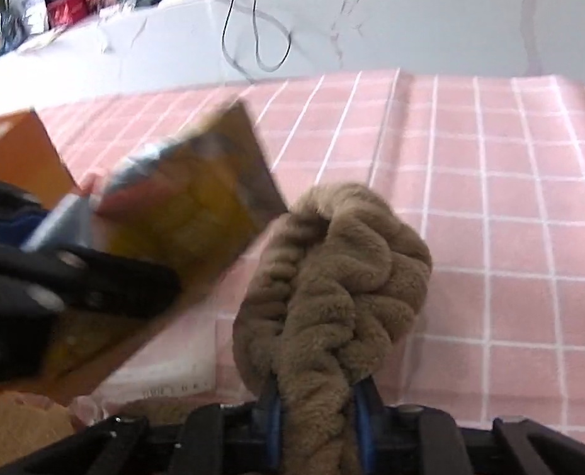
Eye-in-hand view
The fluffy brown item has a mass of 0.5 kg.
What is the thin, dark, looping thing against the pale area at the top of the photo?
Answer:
A thin cord or wire
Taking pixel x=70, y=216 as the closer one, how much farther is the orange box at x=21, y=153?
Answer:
0.122 m farther.
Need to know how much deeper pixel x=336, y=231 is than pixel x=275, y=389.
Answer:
Roughly 0.027 m.
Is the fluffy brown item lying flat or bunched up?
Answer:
It is bunched up, with thick folds and twists.
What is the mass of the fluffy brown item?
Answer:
0.5 kg
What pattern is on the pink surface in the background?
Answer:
A grid of white lines
